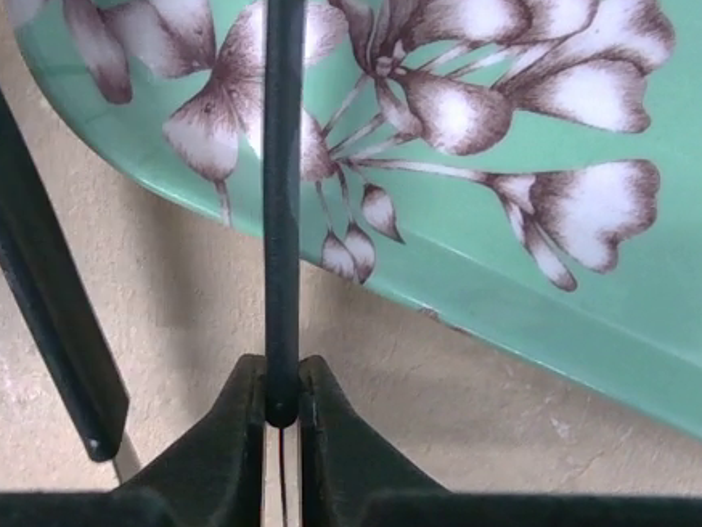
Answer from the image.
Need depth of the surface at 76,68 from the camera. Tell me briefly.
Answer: The estimated depth of the surface at 76,68 from the camera is 4.9 inches.
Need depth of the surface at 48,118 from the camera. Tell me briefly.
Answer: The estimated depth of the surface at 48,118 from the camera is 5.5 inches.
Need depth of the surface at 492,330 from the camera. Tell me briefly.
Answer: The estimated depth of the surface at 492,330 from the camera is 5.4 inches.
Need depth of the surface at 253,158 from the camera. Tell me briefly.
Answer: The estimated depth of the surface at 253,158 from the camera is 5.5 inches.
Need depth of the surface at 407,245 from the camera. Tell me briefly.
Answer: The estimated depth of the surface at 407,245 from the camera is 5.6 inches.
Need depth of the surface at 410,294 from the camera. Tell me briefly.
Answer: The estimated depth of the surface at 410,294 from the camera is 5.2 inches.
